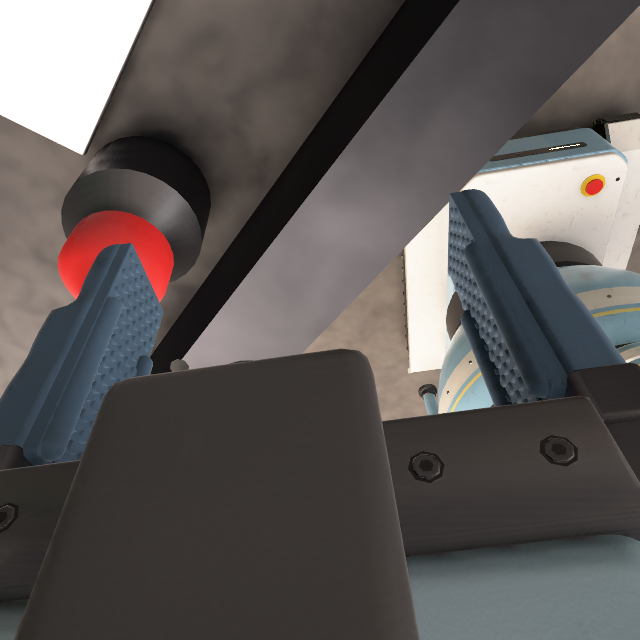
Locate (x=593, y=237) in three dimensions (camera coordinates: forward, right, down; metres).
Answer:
(1.085, 0.595, -0.180)

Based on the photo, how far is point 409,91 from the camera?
0.18 metres

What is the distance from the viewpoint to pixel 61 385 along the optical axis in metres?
0.11

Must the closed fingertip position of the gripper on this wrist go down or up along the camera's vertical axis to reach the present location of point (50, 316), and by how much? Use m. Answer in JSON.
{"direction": "down", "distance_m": 0.019}

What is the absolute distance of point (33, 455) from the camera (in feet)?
0.31

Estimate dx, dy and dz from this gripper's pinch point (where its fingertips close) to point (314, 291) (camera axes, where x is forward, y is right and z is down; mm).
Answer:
(80, 5, 7)

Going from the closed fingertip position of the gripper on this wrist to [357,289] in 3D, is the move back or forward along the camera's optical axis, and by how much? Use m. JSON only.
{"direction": "forward", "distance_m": 0.081}

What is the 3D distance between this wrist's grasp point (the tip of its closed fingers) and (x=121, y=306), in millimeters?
54

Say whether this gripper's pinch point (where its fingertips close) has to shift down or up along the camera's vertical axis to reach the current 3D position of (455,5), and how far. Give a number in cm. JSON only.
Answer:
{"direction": "up", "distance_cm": 8.3}

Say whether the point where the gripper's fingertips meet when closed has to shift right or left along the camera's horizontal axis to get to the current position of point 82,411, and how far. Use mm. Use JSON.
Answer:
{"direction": "left", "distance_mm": 45}

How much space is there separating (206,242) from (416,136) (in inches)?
5.58

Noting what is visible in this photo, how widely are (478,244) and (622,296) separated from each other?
0.82 metres

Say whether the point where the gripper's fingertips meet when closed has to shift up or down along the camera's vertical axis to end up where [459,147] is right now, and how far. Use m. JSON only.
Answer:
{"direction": "up", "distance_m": 0.047}

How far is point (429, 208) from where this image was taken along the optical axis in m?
0.21

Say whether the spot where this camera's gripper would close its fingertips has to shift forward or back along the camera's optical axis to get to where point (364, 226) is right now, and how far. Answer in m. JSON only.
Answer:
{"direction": "forward", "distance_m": 0.059}

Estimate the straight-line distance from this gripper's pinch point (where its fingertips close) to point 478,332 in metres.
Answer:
0.06

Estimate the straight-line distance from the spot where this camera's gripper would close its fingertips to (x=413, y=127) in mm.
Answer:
75

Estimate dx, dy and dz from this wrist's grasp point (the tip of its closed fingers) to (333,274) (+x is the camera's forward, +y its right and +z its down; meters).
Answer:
(0.074, 0.014, -0.001)

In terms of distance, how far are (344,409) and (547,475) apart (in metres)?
0.03

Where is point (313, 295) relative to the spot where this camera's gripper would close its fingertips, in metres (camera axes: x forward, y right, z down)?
(0.082, 0.004, 0.008)
